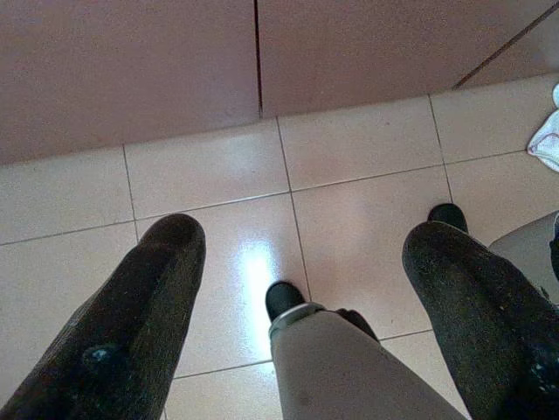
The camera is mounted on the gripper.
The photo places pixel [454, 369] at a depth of 81 millimetres.
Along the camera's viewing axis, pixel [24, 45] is 329 millimetres out.
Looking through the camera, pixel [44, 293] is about 642 millimetres away.
